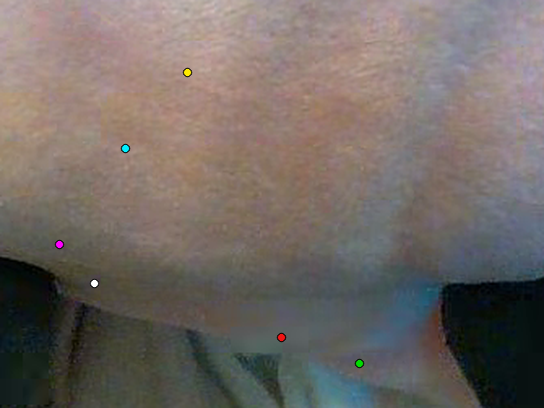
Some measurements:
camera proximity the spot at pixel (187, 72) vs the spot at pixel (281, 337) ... the spot at pixel (187, 72)
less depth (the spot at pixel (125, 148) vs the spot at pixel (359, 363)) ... the spot at pixel (125, 148)
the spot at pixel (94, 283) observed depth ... 89 mm
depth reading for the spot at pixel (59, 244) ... 75 mm
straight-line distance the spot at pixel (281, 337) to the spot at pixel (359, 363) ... 18 mm
